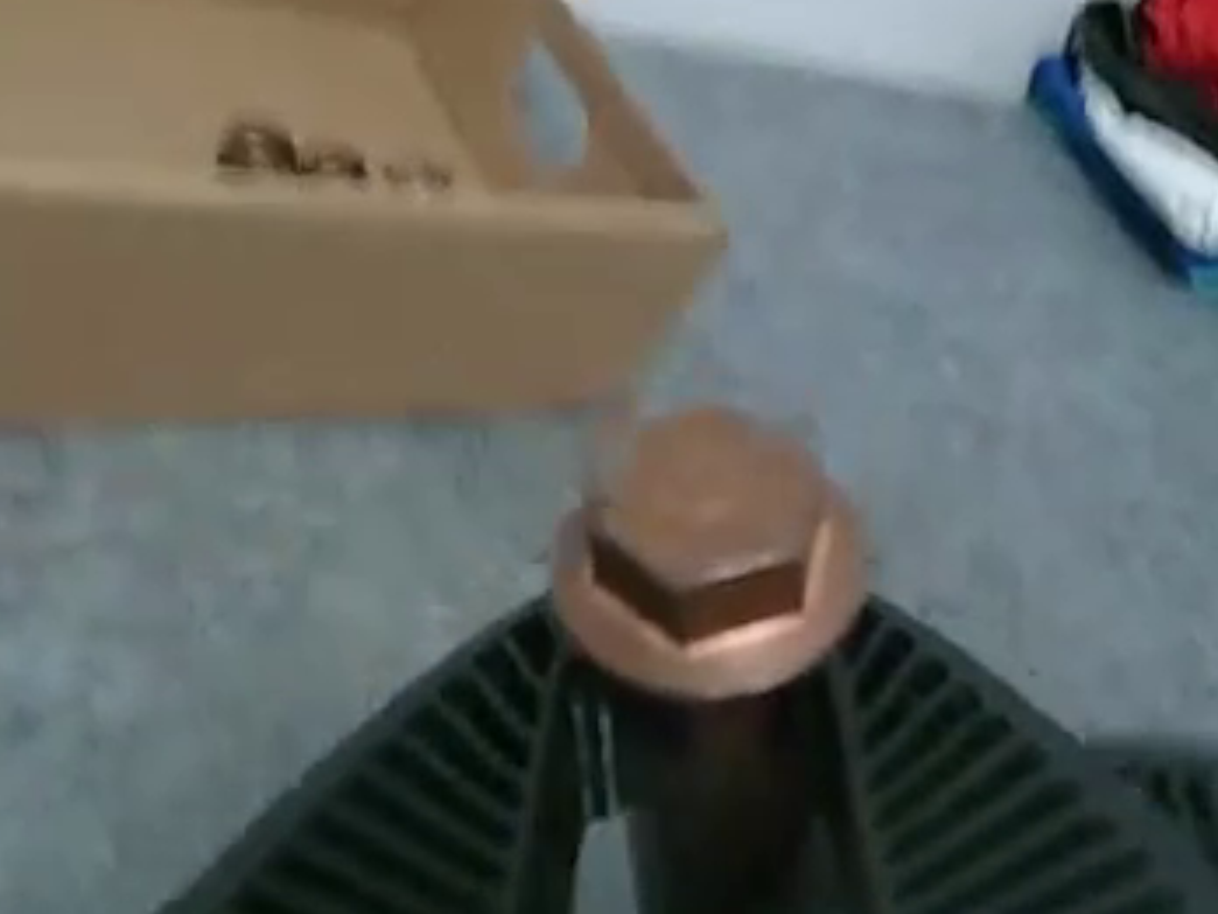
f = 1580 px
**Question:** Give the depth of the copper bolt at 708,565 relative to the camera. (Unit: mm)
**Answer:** 109 mm

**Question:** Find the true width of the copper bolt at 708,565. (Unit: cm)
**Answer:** 2.0 cm

